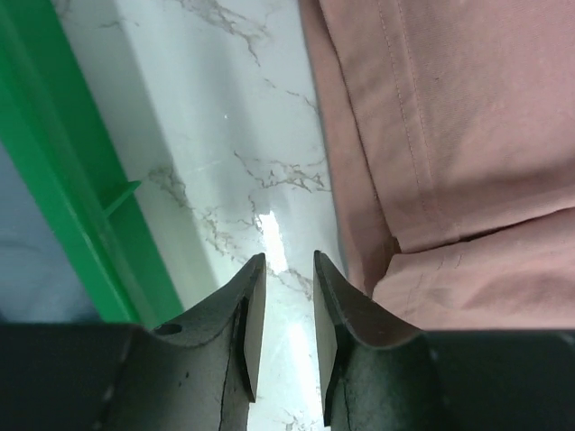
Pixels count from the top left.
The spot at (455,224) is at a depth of 16.6 cm.
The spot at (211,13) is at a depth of 13.4 cm.
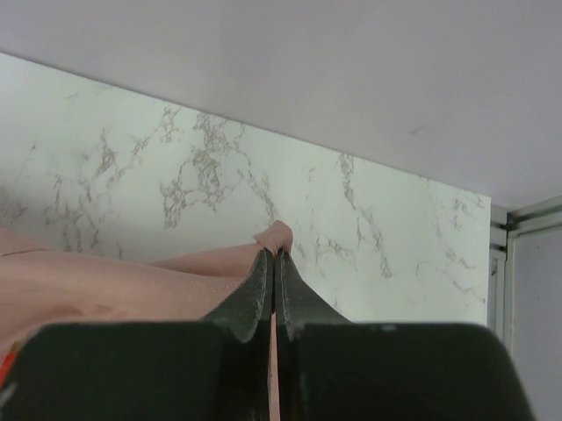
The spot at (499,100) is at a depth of 27.7 cm.
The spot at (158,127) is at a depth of 37.2 cm.
